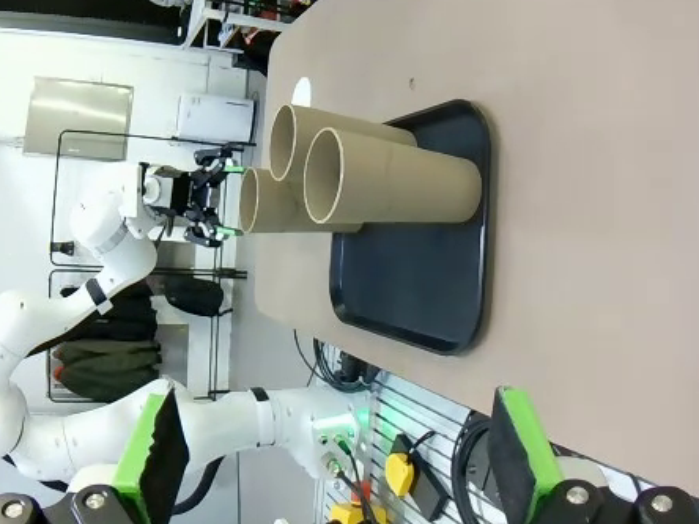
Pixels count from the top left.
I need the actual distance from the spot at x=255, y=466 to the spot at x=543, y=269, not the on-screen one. 388.8 centimeters
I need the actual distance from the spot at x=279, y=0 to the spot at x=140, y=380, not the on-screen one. 280.2 centimeters
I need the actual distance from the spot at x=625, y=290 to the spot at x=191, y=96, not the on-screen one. 424.6 centimeters
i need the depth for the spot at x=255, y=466 395.9 centimeters
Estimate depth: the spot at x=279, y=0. 308.9 centimeters
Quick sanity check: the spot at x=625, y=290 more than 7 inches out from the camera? Yep
